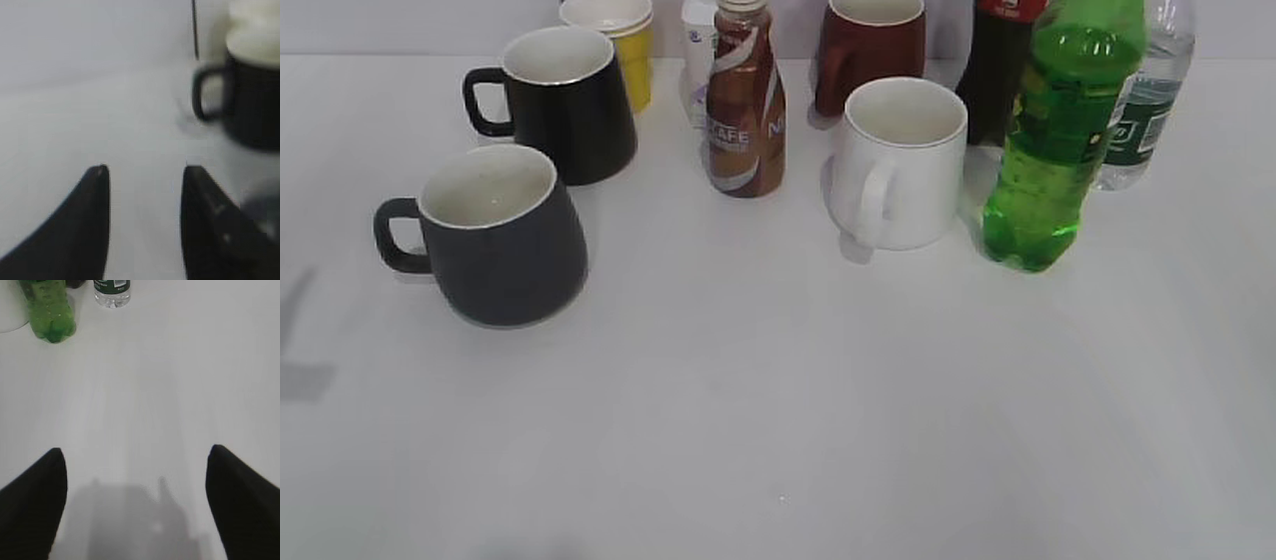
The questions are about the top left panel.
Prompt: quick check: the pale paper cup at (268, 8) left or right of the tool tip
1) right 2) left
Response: 1

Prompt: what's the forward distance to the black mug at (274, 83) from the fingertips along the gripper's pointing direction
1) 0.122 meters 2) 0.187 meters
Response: 2

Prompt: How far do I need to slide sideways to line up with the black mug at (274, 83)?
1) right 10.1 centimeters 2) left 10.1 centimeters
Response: 1

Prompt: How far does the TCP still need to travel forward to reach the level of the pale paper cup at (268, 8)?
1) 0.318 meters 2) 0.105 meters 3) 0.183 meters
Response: 1

